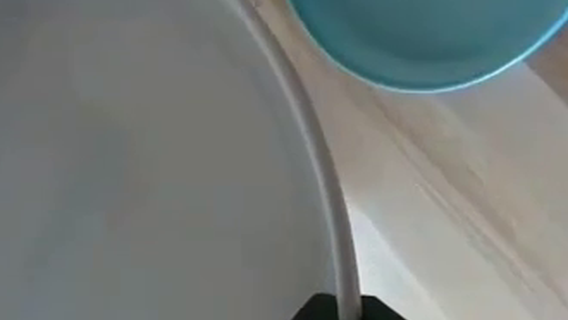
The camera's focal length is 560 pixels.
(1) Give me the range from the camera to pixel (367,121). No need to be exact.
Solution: The range from the camera to pixel (367,121) is 34 centimetres.
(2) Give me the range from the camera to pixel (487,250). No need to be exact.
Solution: The range from the camera to pixel (487,250) is 30 centimetres.
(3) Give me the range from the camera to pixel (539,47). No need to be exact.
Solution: The range from the camera to pixel (539,47) is 25 centimetres.
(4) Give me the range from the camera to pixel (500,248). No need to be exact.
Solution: The range from the camera to pixel (500,248) is 29 centimetres.
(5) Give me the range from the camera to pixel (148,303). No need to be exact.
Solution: The range from the camera to pixel (148,303) is 14 centimetres.
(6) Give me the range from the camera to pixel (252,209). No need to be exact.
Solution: The range from the camera to pixel (252,209) is 12 centimetres.
